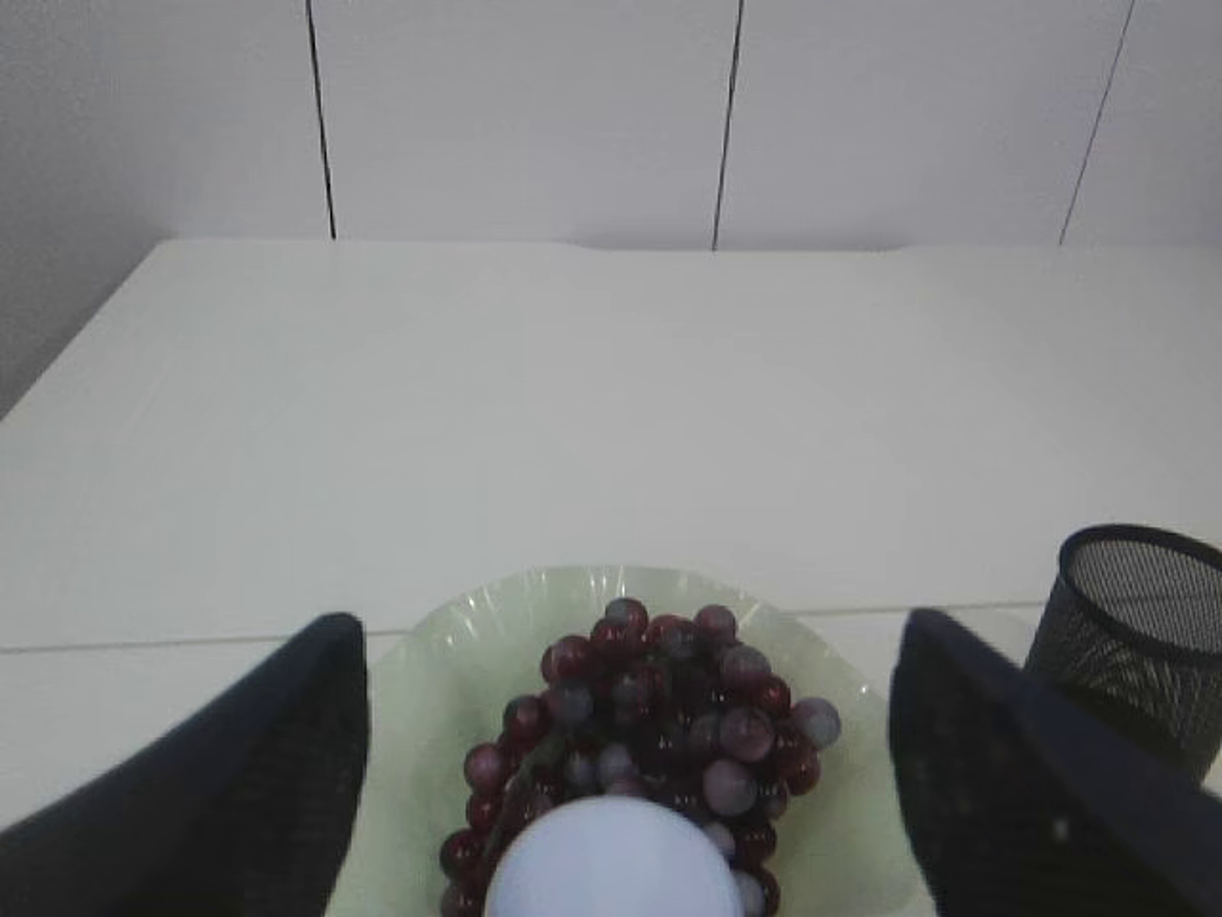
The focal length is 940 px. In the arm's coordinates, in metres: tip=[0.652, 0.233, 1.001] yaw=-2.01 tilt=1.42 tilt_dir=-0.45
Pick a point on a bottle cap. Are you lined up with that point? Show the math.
Bottle cap: pixel (617, 862)
Spot straight below the gripper: (603, 893)
Error right in the picture ≈ 0.002 m
Error up in the picture ≈ 0.005 m
Picture right, in the arm's axes = (cos(yaw), sin(yaw)) = (cos(-2.01), sin(-2.01)) = (-0.425, -0.905)
Picture up, in the arm's axes = (-sin(yaw), cos(yaw)) = (0.905, -0.425)
Move = error right · picture right + error up · picture up = 0.002 · (-0.425, -0.905) + 0.005 · (0.905, -0.425) = (0.004, -0.004) m
Goal = tip + move = (0.652, 0.233) + (0.004, -0.004) = (0.656, 0.229) m
Length of the move = √(0.004² + (-0.004)²) = 0.006 m
Lined up (within 0.02 m)? 0.006 < 0.02, so yes
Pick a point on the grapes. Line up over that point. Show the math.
Grapes: pixel (657, 719)
Spot straight below the gripper: (603, 893)
Error right in the picture ≈ 0.028 m
Error up in the picture ≈ 0.166 m
Picture right, in the arm's axes = (cos(yaw), sin(yaw)) = (cos(-2.01), sin(-2.01)) = (-0.425, -0.905)
Picture up, in the arm's axes = (-sin(yaw), cos(yaw)) = (0.905, -0.425)
Move = error right · picture right + error up · picture up = 0.028 · (-0.425, -0.905) + 0.166 · (0.905, -0.425) = (0.138, -0.096) m
Goal = tip + move = (0.652, 0.233) + (0.138, -0.096) = (0.790, 0.137) m
Length of the move = √(0.138² + (-0.096)²) = 0.168 m
Lined up to begin with (within 0.02 m)? 0.168 ≥ 0.02, so no
